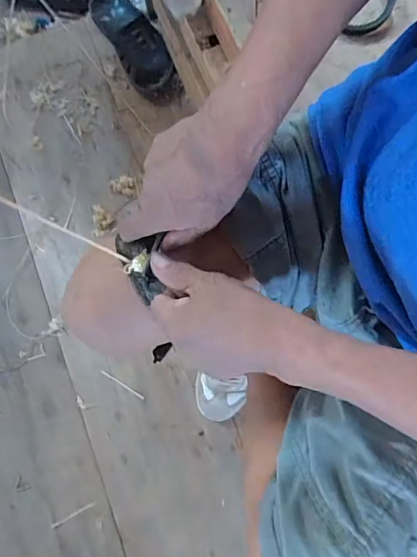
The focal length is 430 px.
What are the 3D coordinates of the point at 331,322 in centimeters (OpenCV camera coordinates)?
(10.6, 3.8, 37.2)

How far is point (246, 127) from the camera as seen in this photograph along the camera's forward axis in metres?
0.300

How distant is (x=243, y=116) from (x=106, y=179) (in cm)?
57.6

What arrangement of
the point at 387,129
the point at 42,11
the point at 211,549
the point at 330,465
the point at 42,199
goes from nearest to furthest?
the point at 387,129 < the point at 330,465 < the point at 211,549 < the point at 42,199 < the point at 42,11

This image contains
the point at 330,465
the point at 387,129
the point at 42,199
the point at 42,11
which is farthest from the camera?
the point at 42,11

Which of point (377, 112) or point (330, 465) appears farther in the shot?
point (330, 465)

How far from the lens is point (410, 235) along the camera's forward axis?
281 millimetres

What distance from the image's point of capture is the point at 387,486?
36.8cm

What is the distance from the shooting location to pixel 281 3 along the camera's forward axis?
0.911 feet

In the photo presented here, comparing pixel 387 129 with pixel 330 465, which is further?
pixel 330 465

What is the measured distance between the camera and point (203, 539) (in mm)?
711

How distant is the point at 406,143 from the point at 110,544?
29.34 inches

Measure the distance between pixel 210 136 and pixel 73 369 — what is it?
0.579 meters

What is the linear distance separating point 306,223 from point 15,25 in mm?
867

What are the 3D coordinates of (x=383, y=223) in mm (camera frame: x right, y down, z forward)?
(124, -39, 305)

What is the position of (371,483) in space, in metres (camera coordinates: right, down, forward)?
(0.141, 0.177, 0.375)

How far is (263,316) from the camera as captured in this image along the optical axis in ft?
0.985

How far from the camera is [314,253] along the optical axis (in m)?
0.370

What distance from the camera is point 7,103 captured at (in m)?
0.849

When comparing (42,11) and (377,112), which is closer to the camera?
(377,112)

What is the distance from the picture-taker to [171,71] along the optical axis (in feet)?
2.797

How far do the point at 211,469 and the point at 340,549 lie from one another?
15.23 inches

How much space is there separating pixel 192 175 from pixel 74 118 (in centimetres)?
63.3
